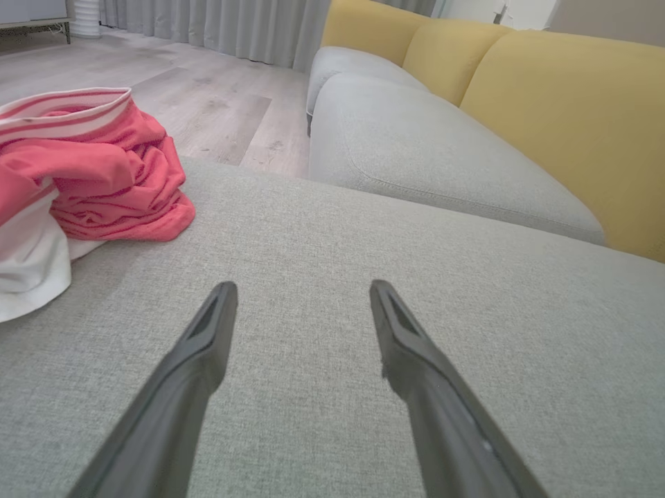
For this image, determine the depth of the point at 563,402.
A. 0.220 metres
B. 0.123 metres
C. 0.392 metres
A
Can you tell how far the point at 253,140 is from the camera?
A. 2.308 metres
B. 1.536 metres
B
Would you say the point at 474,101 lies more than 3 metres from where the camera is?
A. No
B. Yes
A
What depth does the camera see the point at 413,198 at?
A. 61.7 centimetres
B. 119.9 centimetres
A
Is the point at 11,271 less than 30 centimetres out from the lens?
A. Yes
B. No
A
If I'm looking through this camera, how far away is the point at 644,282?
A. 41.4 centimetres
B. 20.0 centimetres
A
